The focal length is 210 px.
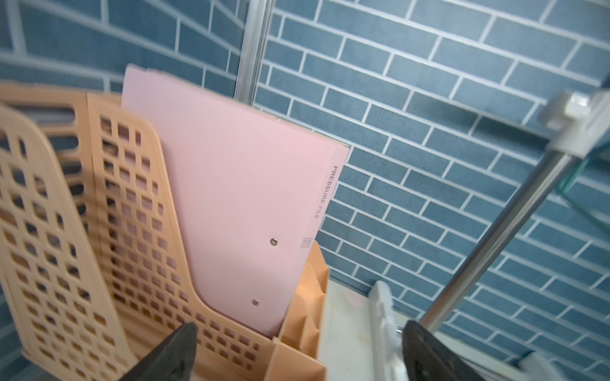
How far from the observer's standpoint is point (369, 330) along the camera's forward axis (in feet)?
1.430

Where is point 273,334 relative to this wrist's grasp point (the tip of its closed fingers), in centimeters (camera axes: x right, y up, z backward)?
(-3.1, -10.1, -17.0)

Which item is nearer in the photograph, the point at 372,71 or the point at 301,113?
the point at 372,71

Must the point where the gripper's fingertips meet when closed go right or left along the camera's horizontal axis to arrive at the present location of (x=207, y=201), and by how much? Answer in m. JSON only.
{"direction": "left", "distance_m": 0.097}

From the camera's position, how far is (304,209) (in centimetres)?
20.8

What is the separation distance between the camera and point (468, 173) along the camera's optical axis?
1.299ft

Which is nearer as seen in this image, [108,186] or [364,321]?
[108,186]

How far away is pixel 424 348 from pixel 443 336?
573 mm

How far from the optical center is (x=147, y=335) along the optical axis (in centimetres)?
28.6

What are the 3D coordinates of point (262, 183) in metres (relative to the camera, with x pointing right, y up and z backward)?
(-0.035, 0.018, -0.209)

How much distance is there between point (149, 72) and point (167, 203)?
12.0 centimetres

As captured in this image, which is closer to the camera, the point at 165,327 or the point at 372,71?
the point at 165,327

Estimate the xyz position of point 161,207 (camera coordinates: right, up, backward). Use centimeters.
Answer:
(-14.7, -0.3, -23.0)

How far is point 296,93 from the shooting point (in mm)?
439

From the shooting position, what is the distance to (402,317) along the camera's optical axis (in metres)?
0.496

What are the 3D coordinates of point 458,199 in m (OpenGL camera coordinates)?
(0.314, 0.009, -0.416)

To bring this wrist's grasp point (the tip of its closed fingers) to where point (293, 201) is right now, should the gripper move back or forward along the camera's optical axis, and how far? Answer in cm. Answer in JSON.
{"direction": "forward", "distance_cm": 11.3}

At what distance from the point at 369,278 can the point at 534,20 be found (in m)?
0.495

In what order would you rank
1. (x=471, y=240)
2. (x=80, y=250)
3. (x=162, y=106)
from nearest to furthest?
(x=80, y=250), (x=162, y=106), (x=471, y=240)

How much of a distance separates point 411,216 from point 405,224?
20mm

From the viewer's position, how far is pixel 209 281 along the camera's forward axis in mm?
260

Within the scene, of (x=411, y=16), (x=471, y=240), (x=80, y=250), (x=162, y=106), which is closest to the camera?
(x=80, y=250)

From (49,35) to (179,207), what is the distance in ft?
0.584

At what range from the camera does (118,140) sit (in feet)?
0.699

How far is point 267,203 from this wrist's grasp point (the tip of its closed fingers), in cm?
13.3

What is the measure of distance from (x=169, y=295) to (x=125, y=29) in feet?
0.991

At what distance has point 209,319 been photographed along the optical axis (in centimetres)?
26.2
